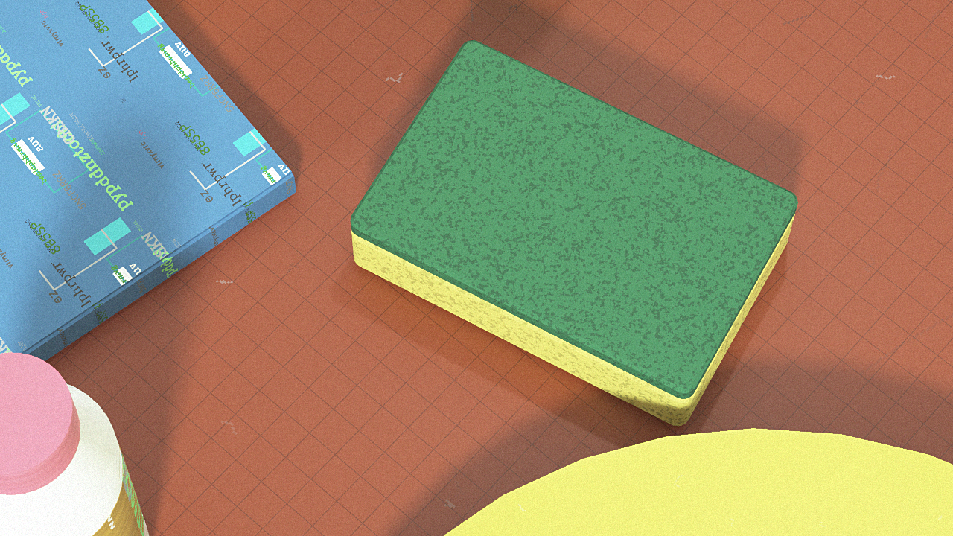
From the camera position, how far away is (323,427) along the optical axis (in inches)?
25.80

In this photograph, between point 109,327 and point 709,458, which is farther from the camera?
point 109,327

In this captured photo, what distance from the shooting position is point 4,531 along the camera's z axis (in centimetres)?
56.6

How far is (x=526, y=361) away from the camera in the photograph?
0.664 meters

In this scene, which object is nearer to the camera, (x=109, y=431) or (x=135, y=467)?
(x=109, y=431)

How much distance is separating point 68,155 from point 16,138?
0.052 ft

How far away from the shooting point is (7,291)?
2.168 feet

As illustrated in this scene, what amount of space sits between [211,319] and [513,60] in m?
0.110

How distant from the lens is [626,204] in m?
0.657

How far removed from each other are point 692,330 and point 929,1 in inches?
5.64

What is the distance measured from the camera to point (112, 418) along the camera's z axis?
25.84 inches

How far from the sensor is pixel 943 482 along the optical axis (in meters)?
0.624

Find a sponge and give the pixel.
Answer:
(573, 231)

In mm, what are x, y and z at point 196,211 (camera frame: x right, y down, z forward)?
(-77, -16, 672)

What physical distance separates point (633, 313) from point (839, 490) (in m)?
0.071

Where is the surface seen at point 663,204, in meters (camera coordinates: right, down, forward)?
(0.050, -0.017, 0.657)

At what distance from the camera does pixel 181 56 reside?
694 mm

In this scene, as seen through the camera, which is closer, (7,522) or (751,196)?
(7,522)
